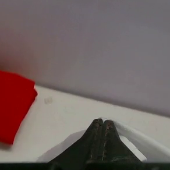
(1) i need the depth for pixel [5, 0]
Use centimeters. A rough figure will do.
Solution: The depth is 61 centimeters.
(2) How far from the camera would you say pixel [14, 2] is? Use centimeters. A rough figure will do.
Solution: Maybe 61 centimeters.
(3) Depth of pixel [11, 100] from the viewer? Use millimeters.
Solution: 642 millimeters.
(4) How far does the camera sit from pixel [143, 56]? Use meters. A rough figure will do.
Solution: It's about 0.67 meters away.
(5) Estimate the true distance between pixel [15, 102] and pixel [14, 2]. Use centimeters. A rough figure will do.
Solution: Just about 26 centimeters.
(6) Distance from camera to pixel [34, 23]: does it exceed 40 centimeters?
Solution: yes
